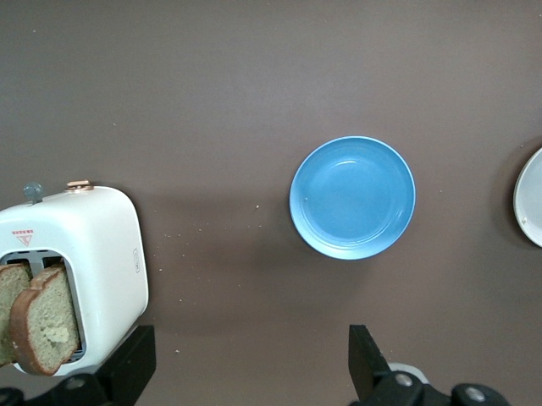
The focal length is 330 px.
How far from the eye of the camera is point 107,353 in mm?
426

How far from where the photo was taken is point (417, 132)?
0.518m

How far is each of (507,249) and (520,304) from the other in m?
0.109

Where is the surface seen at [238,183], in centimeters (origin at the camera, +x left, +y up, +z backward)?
(5.7, 3.8, -53.1)

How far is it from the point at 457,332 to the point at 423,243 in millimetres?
189

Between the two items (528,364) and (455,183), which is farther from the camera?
(528,364)

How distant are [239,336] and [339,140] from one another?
0.380 metres

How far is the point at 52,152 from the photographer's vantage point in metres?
0.516

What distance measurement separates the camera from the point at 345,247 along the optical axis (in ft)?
1.763

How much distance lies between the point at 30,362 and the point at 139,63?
0.411m

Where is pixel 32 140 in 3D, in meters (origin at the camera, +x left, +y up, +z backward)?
(0.380, 0.104, -0.511)

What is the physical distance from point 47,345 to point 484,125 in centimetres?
66.7

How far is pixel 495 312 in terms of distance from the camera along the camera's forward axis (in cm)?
58.4

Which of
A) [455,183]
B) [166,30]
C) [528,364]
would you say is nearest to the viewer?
[166,30]

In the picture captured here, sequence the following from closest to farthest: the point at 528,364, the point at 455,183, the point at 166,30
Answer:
the point at 166,30 < the point at 455,183 < the point at 528,364

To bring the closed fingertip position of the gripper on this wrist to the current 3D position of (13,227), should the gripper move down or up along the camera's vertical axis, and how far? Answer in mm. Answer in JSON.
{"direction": "up", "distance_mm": 38}

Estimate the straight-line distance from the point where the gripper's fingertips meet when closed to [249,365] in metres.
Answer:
0.492

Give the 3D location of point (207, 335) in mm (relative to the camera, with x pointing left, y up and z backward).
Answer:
(119, -230, -584)

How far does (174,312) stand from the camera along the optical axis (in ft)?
1.884

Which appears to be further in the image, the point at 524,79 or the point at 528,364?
the point at 528,364

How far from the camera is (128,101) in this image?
502 mm

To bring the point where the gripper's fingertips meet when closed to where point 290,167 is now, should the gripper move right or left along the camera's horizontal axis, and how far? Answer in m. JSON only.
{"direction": "right", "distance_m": 0.038}

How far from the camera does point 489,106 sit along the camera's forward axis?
51.2cm

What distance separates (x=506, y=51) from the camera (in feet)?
1.628

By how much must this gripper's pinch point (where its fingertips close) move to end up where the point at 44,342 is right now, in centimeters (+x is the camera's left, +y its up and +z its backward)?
(23.6, -8.4, -18.5)

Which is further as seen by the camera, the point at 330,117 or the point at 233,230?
the point at 233,230

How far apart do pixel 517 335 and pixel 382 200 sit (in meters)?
0.371
